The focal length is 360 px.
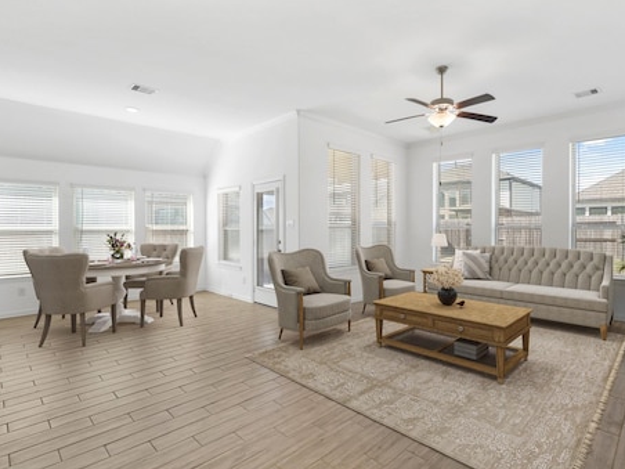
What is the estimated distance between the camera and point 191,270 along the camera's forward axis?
5234 mm

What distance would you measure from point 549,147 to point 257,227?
487 cm

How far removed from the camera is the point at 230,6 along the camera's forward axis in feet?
9.29

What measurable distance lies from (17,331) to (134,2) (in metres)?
4.50

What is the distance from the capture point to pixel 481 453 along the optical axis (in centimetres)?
210

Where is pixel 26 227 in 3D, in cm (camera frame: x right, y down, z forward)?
(-449, -12, 617)

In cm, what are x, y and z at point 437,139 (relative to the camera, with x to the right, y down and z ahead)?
(243, -184, 677)

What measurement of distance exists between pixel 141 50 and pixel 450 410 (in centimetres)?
415

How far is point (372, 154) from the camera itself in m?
6.58

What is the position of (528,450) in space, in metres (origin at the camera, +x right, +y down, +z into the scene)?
(1.29, 1.28, 2.10)

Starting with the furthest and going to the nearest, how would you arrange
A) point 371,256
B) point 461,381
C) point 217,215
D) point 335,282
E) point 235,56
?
point 217,215 > point 371,256 > point 335,282 > point 235,56 > point 461,381

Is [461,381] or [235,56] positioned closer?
[461,381]

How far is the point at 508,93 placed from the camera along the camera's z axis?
4464 millimetres

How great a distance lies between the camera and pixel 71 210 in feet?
21.1

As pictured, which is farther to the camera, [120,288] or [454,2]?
[120,288]

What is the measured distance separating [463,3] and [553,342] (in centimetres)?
356

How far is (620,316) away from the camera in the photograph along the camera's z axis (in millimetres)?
4686

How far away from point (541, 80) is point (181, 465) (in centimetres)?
501

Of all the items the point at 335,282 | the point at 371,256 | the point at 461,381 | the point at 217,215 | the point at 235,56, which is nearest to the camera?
the point at 461,381

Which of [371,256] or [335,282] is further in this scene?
[371,256]

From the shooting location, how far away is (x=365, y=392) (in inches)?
116

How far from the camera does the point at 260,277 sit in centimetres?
634

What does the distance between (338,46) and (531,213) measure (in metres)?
4.22
